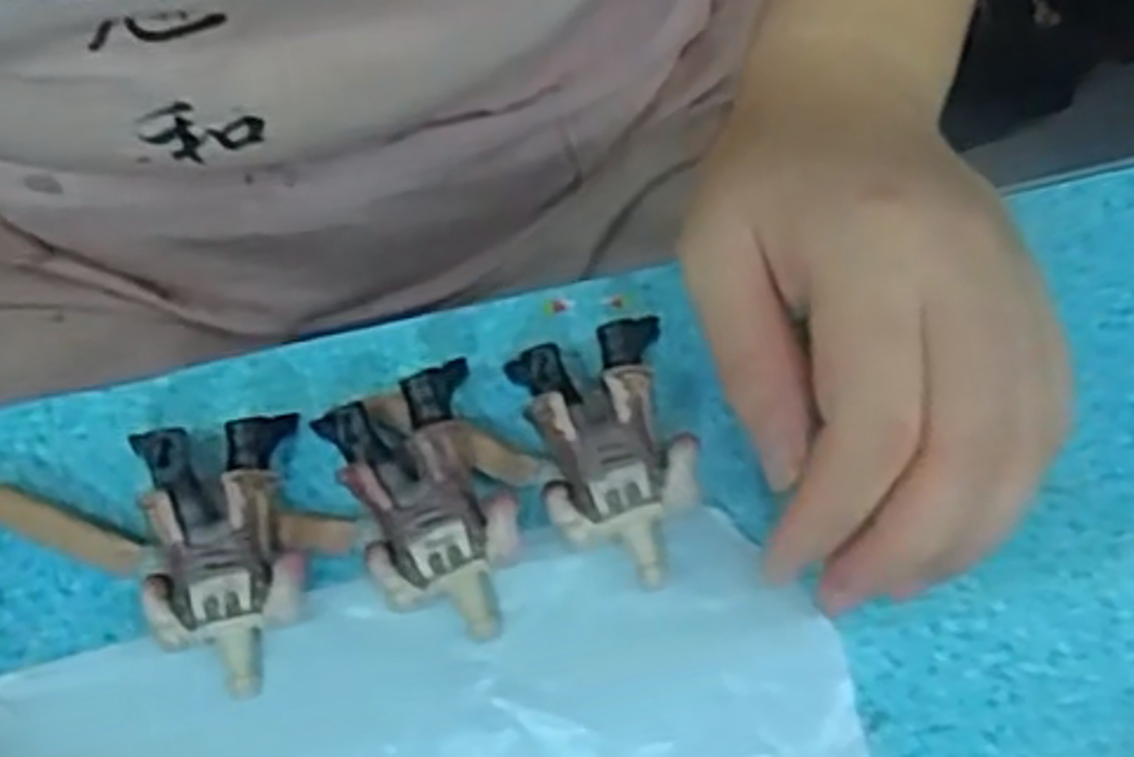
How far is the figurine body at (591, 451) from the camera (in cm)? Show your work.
Edge pixels: (522, 352), (659, 584)
Physical size ≈ 6.2 cm
Size in pixels = √((659 − 522)² + (584 − 352)²) = 269 px
Focal length ≈ 1350 px
Depth = focal length × physical size ÷ size in pixels = 1350 × 6.2 ÷ 269 = 31.1 cm
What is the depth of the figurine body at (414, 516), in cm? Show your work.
Edge pixels: (390, 393), (487, 639)
Physical size ≈ 5.9 cm
Size in pixels = √((487 − 390)² + (639 − 393)²) = 264 px
Depth = focal length × physical size ÷ size in pixels = 1350 × 5.9 ÷ 264 = 30.2 cm
